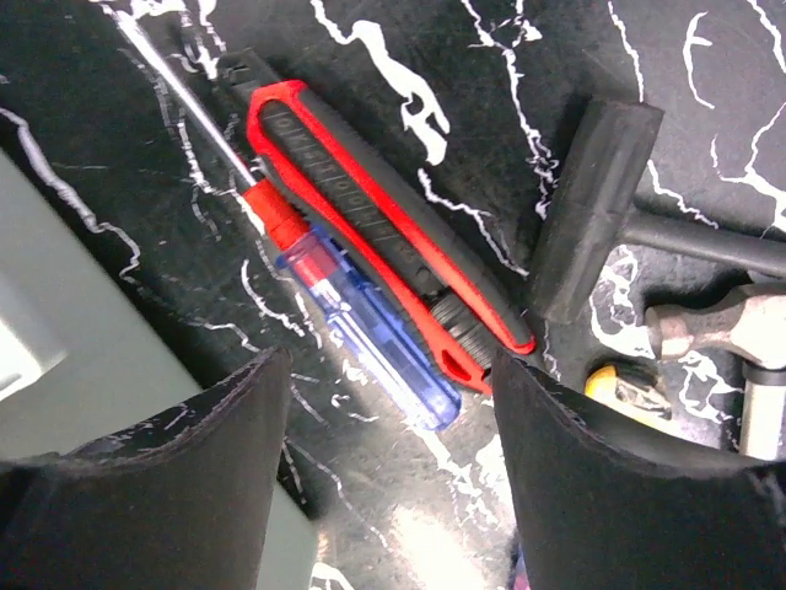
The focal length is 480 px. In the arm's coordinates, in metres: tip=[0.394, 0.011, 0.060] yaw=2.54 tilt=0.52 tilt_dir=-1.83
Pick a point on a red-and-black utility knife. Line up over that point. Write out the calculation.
Red-and-black utility knife: at (459, 314)
Going straight down, the gripper lands at: (410, 319)
Error right in the image ≈ 0.019 m
Error up in the image ≈ 0.003 m
Image right, in the arm's axes = (cos(yaw), sin(yaw)) = (cos(2.54), sin(2.54)) = (-0.824, 0.566)
Image up, in the arm's axes = (-sin(yaw), cos(yaw)) = (-0.566, -0.824)
Move = error right × image right + error up × image up = 0.019 × (-0.824, 0.566) + 0.003 × (-0.566, -0.824) = (-0.017, 0.008) m
Target = tip + move = (0.394, 0.011) + (-0.017, 0.008) = (0.377, 0.019) m
Distance to move = √((-0.017)² + 0.008²) = 0.019 m
Lined up before moving (within 0.02 m)? 0.019 < 0.02, so yes
